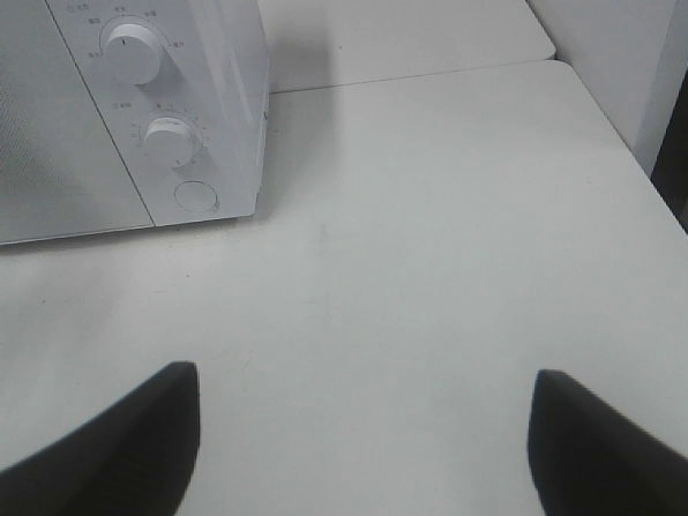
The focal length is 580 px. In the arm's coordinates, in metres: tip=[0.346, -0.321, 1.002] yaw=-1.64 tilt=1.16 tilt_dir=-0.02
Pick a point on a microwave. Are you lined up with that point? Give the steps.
Microwave: at (69, 140)
Going straight down, the gripper lands: below the picture
Offset right in the picture ≈ -0.239 m
Offset up in the picture ≈ 0.323 m
Picture right, in the arm's axes = (cos(yaw), sin(yaw)) = (cos(-1.64), sin(-1.64)) = (-0.069, -0.998)
Picture up, in the arm's axes = (-sin(yaw), cos(yaw)) = (0.998, -0.069)
Move = offset right × picture right + offset up × picture up = -0.239 × (-0.069, -0.998) + 0.323 × (0.998, -0.069) = (0.339, 0.216) m
New position = tip + move = (0.346, -0.321) + (0.339, 0.216) = (0.685, -0.105) m
Distance to move = √(0.339² + 0.216²) = 0.402 m
Lined up (within 0.02 m)? 0.402 ≥ 0.02, so no
